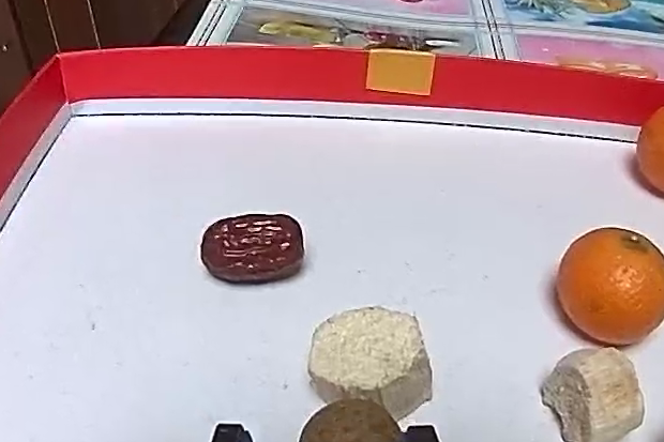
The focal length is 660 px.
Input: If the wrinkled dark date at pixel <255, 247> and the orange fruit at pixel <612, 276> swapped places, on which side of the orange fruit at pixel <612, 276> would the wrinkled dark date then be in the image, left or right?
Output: right
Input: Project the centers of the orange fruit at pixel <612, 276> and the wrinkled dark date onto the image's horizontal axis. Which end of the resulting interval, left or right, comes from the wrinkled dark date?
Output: left
